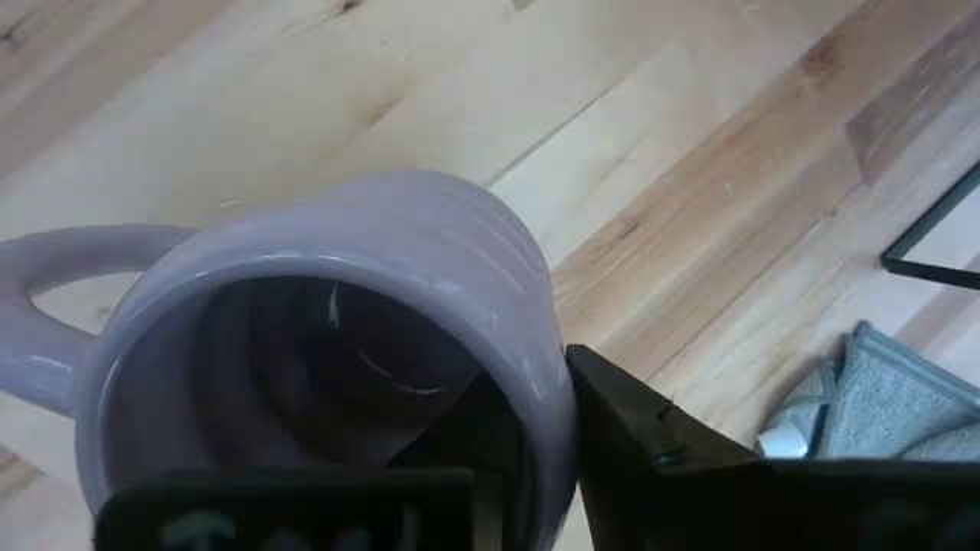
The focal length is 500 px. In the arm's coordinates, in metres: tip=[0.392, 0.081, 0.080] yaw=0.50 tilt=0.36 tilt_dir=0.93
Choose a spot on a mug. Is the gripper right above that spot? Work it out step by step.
Mug: pixel (236, 365)
Spot straight below the gripper: (444, 278)
Error right in the picture ~ -0.065 m
Error up in the picture ~ -0.004 m
Picture right, in the arm's axes = (cos(yaw), sin(yaw)) = (cos(0.50), sin(0.50)) = (0.878, 0.479)
Picture up, in the arm's axes = (-sin(yaw), cos(yaw)) = (-0.479, 0.878)
Move = error right * picture right + error up * picture up = -0.065 * (0.878, 0.479) + (-0.004) * (-0.479, 0.878) = (-0.055, -0.035) m
New position = tip + move = (0.392, 0.081) + (-0.055, -0.035) = (0.337, 0.046) m
Length of the move = sqrt((-0.055)**2 + (-0.035)**2) = 0.065 m
Lined up (within 0.02 m)? 0.065 >= 0.02, so no
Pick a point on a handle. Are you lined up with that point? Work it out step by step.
Handle: pixel (49, 351)
Spot straight below the gripper: (444, 278)
Error right in the picture ~ -0.090 m
Error up in the picture ~ 0.010 m (measured parallel to the ground, though from here the point appears below the landing spot)
Picture right, in the arm's axes = (cos(yaw), sin(yaw)) = (cos(0.50), sin(0.50)) = (0.878, 0.479)
Picture up, in the arm's axes = (-sin(yaw), cos(yaw)) = (-0.479, 0.878)
Move = error right * picture right + error up * picture up = -0.090 * (0.878, 0.479) + 0.010 * (-0.479, 0.878) = (-0.084, -0.034) m
New position = tip + move = (0.392, 0.081) + (-0.084, -0.034) = (0.308, 0.047) m
Length of the move = sqrt((-0.084)**2 + (-0.034)**2) = 0.091 m
Lined up (within 0.02 m)? 0.091 >= 0.02, so no
